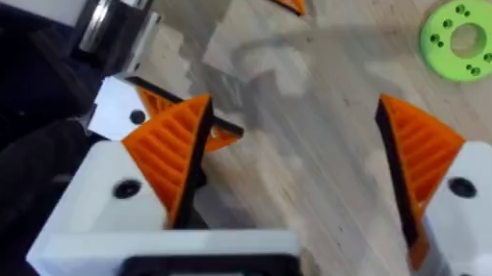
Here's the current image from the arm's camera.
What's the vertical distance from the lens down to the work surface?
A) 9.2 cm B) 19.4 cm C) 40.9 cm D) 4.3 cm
C
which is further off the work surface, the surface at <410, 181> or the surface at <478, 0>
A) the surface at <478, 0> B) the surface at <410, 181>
B
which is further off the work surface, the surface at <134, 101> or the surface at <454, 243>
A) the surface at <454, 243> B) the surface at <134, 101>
A
